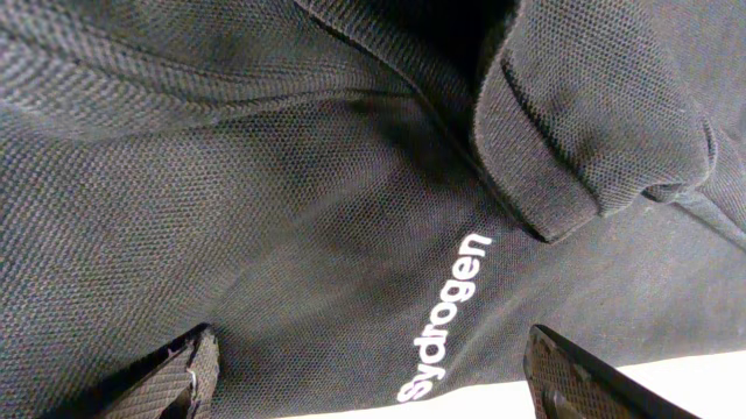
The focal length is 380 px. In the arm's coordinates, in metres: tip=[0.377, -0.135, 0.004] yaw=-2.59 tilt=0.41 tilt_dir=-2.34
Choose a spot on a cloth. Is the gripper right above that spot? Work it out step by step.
Cloth: at (291, 210)
Going straight down, the gripper lands at: (348, 308)
Error right in the image ≈ -0.015 m
Error up in the image ≈ 0.034 m
Image right, in the arm's axes = (cos(yaw), sin(yaw)) = (cos(-2.59), sin(-2.59)) = (-0.852, -0.524)
Image up, in the arm's axes = (-sin(yaw), cos(yaw)) = (0.524, -0.852)
Move = error right × image right + error up × image up = -0.015 × (-0.852, -0.524) + 0.034 × (0.524, -0.852) = (0.031, -0.021) m
Goal = tip + move = (0.377, -0.135) + (0.031, -0.021) = (0.408, -0.156) m
Distance to move = √(0.031² + (-0.021)²) = 0.037 m
Lined up (within 0.02 m)? 0.037 ≥ 0.02, so no
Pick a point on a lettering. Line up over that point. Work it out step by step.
Lettering: at (449, 314)
Going straight down, the gripper lands at: (348, 308)
Error right in the image ≈ 0.032 m
Error up in the image ≈ -0.008 m
Image right, in the arm's axes = (cos(yaw), sin(yaw)) = (cos(-2.59), sin(-2.59)) = (-0.852, -0.524)
Image up, in the arm's axes = (-sin(yaw), cos(yaw)) = (0.524, -0.852)
Move = error right × image right + error up × image up = 0.032 × (-0.852, -0.524) + (-0.008) × (0.524, -0.852) = (-0.031, -0.010) m
Goal = tip + move = (0.377, -0.135) + (-0.031, -0.010) = (0.346, -0.145) m
Distance to move = √((-0.031)² + (-0.010)²) = 0.033 m
Lined up before the move (within 0.02 m)? 0.033 ≥ 0.02, so no
